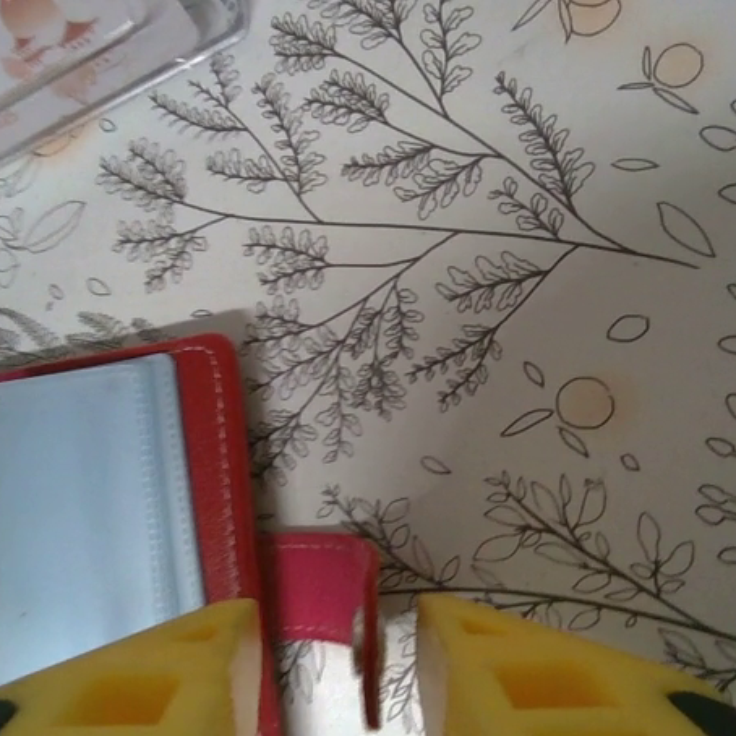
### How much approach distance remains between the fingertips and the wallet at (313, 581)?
Around 26 mm

